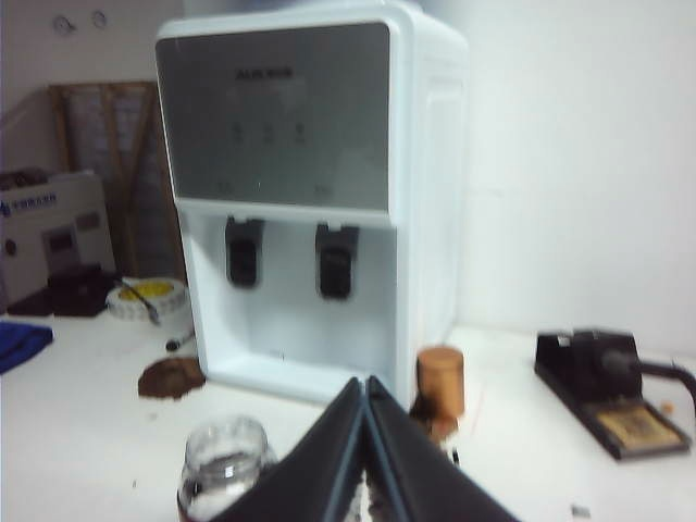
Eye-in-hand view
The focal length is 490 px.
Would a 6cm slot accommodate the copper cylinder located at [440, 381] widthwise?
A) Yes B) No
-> A)
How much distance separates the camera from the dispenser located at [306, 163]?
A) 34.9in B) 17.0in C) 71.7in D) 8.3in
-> B)
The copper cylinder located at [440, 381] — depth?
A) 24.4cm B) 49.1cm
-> B)
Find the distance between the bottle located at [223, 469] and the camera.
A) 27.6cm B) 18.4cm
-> A)
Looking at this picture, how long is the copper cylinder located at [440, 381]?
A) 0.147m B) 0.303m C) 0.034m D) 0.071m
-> D)
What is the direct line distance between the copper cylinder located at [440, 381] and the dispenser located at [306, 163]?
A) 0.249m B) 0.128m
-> A)
